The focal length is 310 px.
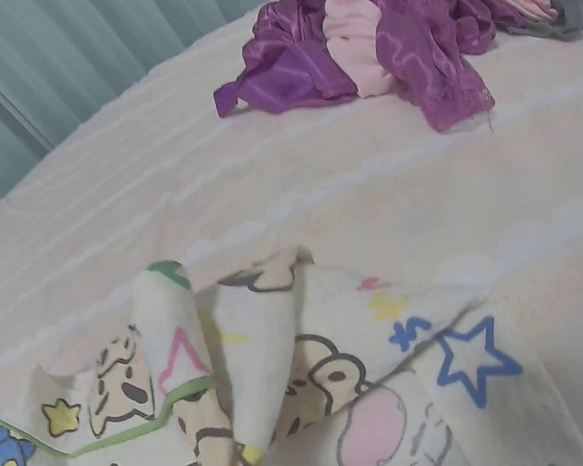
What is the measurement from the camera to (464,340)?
79mm

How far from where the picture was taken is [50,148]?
1246 mm

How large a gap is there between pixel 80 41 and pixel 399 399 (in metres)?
1.59

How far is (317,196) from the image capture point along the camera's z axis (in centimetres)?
16.7

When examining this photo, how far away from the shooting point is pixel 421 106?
0.18 metres

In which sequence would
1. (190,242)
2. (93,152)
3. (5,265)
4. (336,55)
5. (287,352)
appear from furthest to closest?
(93,152) > (5,265) > (336,55) > (190,242) > (287,352)

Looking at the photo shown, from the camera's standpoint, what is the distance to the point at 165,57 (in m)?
1.22

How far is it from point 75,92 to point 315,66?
1.45 m

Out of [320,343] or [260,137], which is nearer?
[320,343]

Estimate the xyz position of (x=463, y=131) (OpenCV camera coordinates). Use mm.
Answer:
(94, -56, 165)

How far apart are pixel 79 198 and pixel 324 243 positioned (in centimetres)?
36.6

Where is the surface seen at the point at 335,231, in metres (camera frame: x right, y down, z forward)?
(0.020, -0.001, 0.145)

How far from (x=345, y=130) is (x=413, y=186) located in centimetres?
7.3

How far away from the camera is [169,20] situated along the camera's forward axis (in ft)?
3.75

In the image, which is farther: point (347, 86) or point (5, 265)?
point (5, 265)

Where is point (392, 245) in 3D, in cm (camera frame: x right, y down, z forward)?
(4.1, 0.4, 12.9)

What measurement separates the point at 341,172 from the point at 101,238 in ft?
0.66

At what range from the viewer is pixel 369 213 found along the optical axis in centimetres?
14.6

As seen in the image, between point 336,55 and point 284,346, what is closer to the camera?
point 284,346

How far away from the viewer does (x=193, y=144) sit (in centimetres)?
28.8

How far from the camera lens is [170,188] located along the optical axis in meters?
0.24

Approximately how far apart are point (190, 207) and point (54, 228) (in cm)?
26.4

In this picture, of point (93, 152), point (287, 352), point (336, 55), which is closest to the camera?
point (287, 352)
